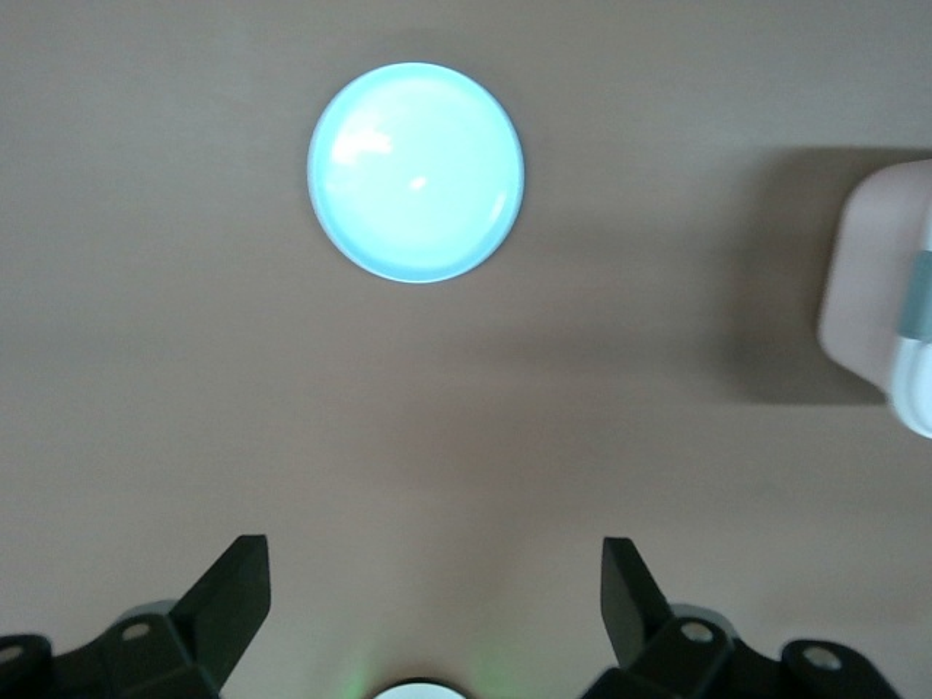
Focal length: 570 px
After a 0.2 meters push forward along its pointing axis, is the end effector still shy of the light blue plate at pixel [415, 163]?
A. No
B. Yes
B.
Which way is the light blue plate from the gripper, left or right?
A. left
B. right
A.
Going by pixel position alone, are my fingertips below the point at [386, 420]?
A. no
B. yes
B.
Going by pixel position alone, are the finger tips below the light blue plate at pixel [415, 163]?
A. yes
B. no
A.
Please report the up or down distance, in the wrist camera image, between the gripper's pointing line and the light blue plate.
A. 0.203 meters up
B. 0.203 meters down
A.
